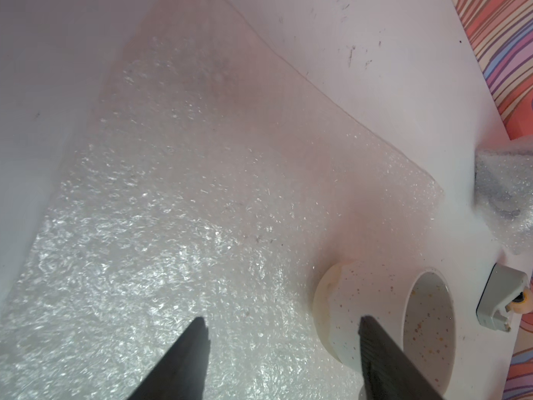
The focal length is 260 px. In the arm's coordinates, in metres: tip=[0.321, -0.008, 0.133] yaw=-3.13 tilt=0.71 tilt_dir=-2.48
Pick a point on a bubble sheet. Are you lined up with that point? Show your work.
Bubble sheet: at (226, 186)
Where the gripper would land, going straight down: (194, 251)
Error right in the picture ≈ 0.026 m
Error up in the picture ≈ 0.046 m
Picture right, in the arm's axes = (cos(yaw), sin(yaw)) = (cos(-3.13), sin(-3.13)) = (-1.000, -0.012)
Picture up, in the arm's axes = (-sin(yaw), cos(yaw)) = (0.012, -1.000)
Move = error right × picture right + error up × picture up = 0.026 × (-1.000, -0.012) + 0.046 × (0.012, -1.000) = (-0.025, -0.046) m
Target = tip + move = (0.321, -0.008) + (-0.025, -0.046) = (0.296, -0.054) m
Length of the move = √((-0.025)² + (-0.046)²) = 0.052 m
Lined up (within 0.02 m)? 0.052 ≥ 0.02, so no
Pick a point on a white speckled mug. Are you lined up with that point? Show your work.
White speckled mug: at (404, 297)
Where the gripper would land, going straight down: (194, 251)
Error right in the picture ≈ 0.118 m
Error up in the picture ≈ -0.026 m
Picture right, in the arm's axes = (cos(yaw), sin(yaw)) = (cos(-3.13), sin(-3.13)) = (-1.000, -0.012)
Picture up, in the arm's axes = (-sin(yaw), cos(yaw)) = (0.012, -1.000)
Move = error right × picture right + error up × picture up = 0.118 × (-1.000, -0.012) + (-0.026) × (0.012, -1.000) = (-0.118, 0.025) m
Target = tip + move = (0.321, -0.008) + (-0.118, 0.025) = (0.203, 0.017) m
Length of the move = √((-0.118)² + 0.025²) = 0.121 m
Lined up (within 0.02 m)? 0.121 ≥ 0.02, so no
